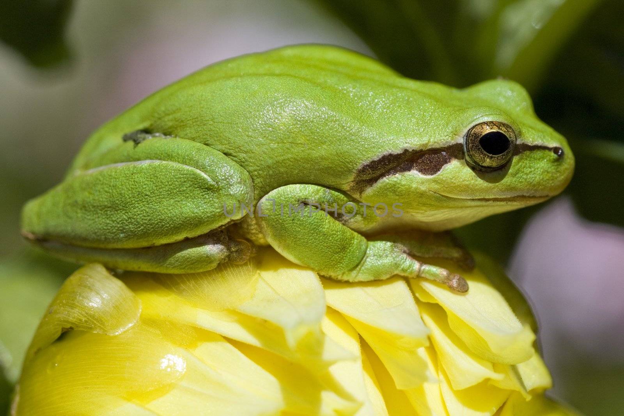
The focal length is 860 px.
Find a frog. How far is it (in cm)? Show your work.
Position in the image: (302, 171)
Endpoints: (25, 205), (568, 149)
Size in pixels = √((568 − 25)² + (205 − 149)²) = 546 px
True size ≈ 4.1 cm
Distance from the camera = focal length × true size / size in pixels = 860 × 4.1 / 546 = 6.5 cm
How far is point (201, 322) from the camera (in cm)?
5.8
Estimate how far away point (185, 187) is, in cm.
6.3
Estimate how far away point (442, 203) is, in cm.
6.6
